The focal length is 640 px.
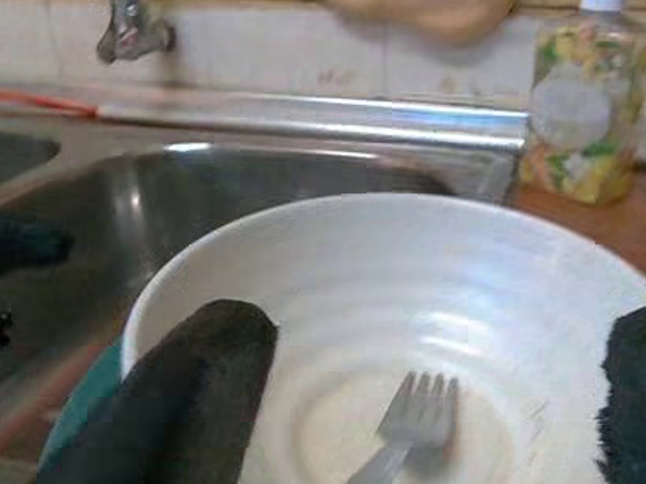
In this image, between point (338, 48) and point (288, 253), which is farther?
point (338, 48)

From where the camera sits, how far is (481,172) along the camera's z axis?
1.645ft

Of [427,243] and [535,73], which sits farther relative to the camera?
[535,73]

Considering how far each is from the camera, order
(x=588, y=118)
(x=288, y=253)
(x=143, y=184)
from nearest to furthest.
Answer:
(x=288, y=253), (x=588, y=118), (x=143, y=184)

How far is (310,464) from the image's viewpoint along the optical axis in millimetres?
214

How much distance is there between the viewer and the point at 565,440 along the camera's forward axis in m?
0.188

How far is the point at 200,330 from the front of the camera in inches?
3.51

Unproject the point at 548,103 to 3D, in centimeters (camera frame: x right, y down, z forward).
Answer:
(16.1, -9.9, 44.4)

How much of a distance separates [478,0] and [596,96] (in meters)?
0.167

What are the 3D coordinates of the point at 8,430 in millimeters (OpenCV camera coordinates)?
(-231, 140, 492)

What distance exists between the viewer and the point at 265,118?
25.20 inches

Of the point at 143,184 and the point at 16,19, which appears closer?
the point at 143,184

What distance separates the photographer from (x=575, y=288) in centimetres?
21.7

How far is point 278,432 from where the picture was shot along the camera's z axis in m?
0.221

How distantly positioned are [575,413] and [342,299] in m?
0.101

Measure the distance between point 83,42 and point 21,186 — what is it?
0.833ft

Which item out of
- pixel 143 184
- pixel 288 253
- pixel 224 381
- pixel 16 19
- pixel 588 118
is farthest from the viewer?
pixel 16 19

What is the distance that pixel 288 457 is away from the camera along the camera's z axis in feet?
0.702

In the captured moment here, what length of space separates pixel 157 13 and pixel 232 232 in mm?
503

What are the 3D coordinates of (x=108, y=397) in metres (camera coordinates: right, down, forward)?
(-0.024, 0.017, 0.073)

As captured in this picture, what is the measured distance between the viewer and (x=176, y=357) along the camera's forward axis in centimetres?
8.0

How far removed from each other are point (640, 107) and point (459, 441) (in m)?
0.319

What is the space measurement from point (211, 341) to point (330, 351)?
167mm
